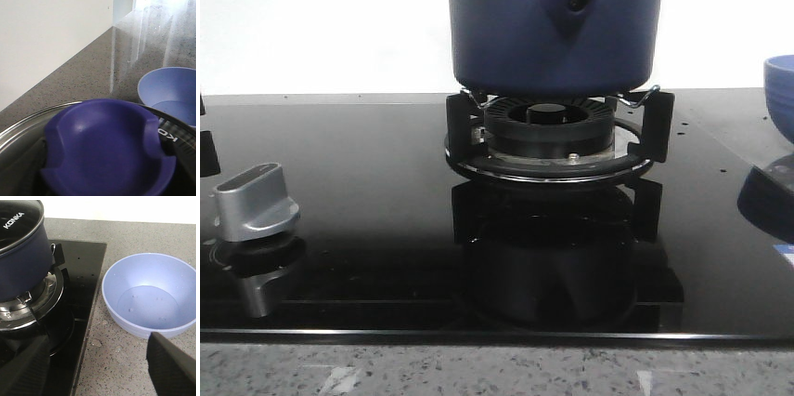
Quick one: depth of the bowl @ (192, 99)? Tell me briefly. Answer: From the lens, the bowl @ (192, 99) is about 42.5 cm away.
Not the pixel distance, the real one: how far is the bowl @ (192, 99) from the blue lid knob @ (107, 142)? Use a full sentence. Answer: The estimated distance from the blue lid knob @ (107, 142) to the bowl @ (192, 99) is 35.8 cm.
which is deeper the blue lid knob @ (107, 142) or pixel (0, 182)
Use a full sentence. Answer: Seen from the camera, of the blue lid knob @ (107, 142) and pixel (0, 182) the further one is the blue lid knob @ (107, 142).
Report the depth value at pixel (50, 21). Use a full sentence. Answer: From the viewpoint of this photo, pixel (50, 21) is 45.8 cm away.
Are the camera and pixel (42, 187) more than 20 cm apart? Answer yes or no. Answer: No
From where this photo was taken, how far away is pixel (60, 159)? Tell me briefly. Answer: Looking through the camera, pixel (60, 159) is about 9.8 cm away.
Given pixel (80, 131) and pixel (8, 193), return the one farther from the camera. Use a full sentence. Answer: Of pixel (80, 131) and pixel (8, 193), the more remote from the camera is pixel (80, 131).
